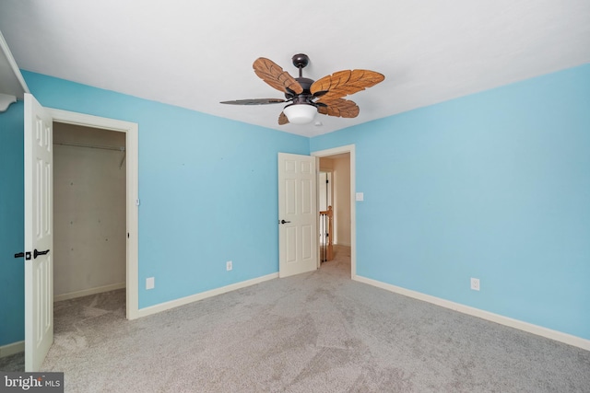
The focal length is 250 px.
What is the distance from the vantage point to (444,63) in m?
2.04

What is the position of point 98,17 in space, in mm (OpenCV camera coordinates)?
(-1180, -1078, 1489)

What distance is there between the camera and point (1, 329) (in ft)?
6.72

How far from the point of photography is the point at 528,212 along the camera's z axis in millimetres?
2338

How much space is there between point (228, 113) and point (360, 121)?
1849 mm

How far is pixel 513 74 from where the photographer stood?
222 centimetres

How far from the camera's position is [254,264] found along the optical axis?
12.1 feet

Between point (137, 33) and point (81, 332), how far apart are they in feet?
8.70

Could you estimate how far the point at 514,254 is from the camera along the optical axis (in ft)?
7.91

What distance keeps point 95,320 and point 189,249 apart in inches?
43.6

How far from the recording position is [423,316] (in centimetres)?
264

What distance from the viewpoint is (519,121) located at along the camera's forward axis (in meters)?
2.38

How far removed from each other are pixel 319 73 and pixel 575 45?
186 cm

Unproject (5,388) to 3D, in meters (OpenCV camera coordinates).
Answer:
(-1.83, 1.22, 1.57)

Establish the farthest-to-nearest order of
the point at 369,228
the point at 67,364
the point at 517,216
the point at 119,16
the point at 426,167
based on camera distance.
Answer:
the point at 369,228
the point at 426,167
the point at 517,216
the point at 67,364
the point at 119,16

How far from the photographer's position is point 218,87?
243cm

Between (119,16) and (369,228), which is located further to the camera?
(369,228)

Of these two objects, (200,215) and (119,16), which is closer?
(119,16)

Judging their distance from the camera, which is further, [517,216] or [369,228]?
[369,228]

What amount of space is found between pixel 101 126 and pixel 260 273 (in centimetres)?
265

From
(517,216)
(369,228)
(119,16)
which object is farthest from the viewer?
(369,228)

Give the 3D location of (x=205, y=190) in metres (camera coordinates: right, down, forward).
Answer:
(-1.15, -0.07, 3.17)

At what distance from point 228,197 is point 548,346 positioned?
355 cm
